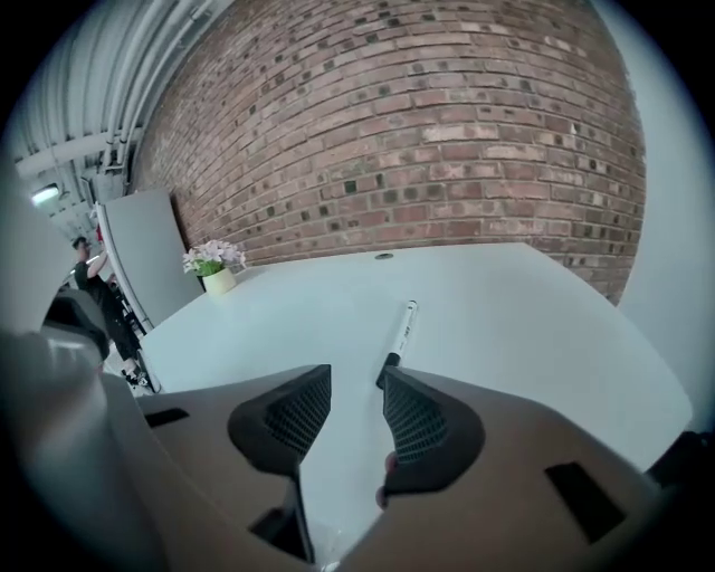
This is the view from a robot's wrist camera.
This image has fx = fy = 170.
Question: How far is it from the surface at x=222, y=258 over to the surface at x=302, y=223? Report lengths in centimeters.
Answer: That's roughly 33.3cm.

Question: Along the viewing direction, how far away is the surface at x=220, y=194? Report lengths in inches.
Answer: I'd estimate 28.3in.

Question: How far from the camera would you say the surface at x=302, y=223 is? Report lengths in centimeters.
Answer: Roughly 66.0cm.

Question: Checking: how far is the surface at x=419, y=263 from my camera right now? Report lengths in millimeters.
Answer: Roughly 435mm from the viewpoint.

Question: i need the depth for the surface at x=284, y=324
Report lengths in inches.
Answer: 12.0in or so.

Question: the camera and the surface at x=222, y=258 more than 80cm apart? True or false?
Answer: False.

